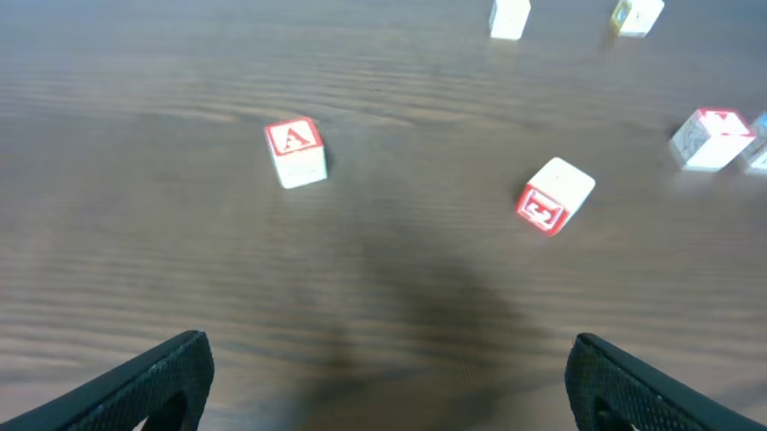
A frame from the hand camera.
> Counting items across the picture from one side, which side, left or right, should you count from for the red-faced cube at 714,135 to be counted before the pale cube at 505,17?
right
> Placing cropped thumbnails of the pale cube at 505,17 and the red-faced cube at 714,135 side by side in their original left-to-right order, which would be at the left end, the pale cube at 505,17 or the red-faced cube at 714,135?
the pale cube
